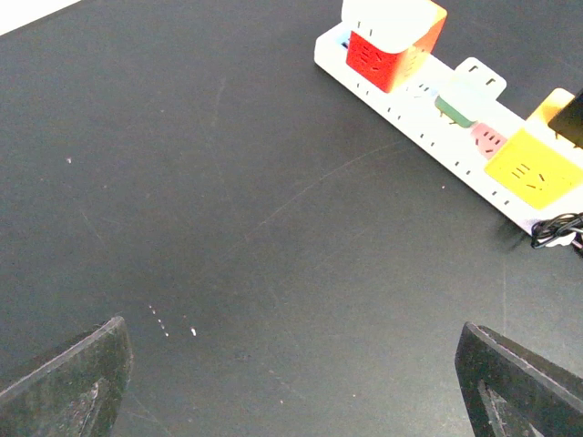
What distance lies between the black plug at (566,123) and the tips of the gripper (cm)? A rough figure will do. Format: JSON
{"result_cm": 27}

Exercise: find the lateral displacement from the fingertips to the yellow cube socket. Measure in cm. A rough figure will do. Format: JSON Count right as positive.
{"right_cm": 19}

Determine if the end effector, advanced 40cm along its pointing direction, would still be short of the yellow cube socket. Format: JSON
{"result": false}

